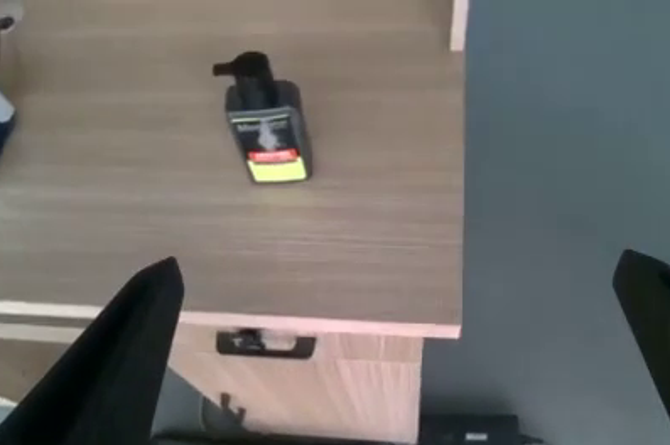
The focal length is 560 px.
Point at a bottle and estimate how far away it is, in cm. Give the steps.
Pixel: (265, 118)
Edges: (232, 129), (301, 108)
Span in the image = √((301 − 232)² + (129 − 108)²) = 72 px
Physical span ≈ 6.3 cm
Depth = focal length × physical span ÷ span in the image = 560 × 6.3 ÷ 72 = 49.0 cm
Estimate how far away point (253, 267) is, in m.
0.512
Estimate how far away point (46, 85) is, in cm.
64.5
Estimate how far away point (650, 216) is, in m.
1.347
